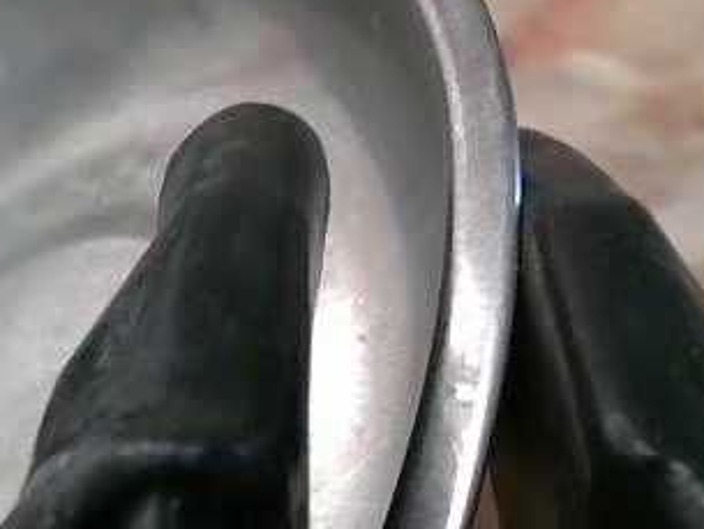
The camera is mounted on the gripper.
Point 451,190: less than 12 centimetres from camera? yes
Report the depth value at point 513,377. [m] about 0.069 metres
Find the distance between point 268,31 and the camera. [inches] about 6.0 inches
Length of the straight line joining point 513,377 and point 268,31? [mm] about 99 millimetres
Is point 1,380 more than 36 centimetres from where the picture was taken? no
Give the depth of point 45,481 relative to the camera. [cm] about 6.4 centimetres
